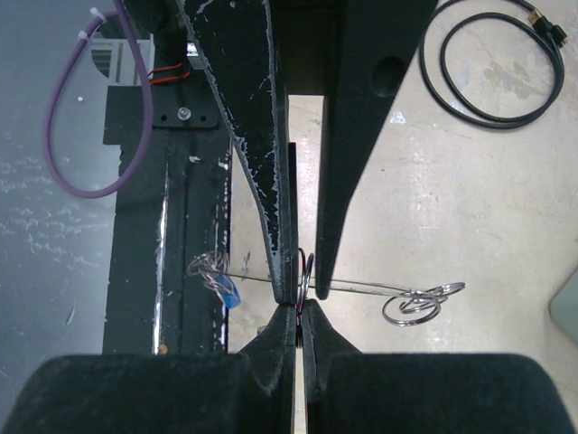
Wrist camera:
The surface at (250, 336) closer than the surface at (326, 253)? nope
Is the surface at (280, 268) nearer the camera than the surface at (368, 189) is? yep
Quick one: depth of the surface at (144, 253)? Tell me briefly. Estimated at 38.3 centimetres.
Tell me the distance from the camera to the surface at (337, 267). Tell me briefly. It's roughly 39.1 centimetres from the lens.
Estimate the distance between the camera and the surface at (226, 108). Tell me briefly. It's about 9.6 centimetres away.
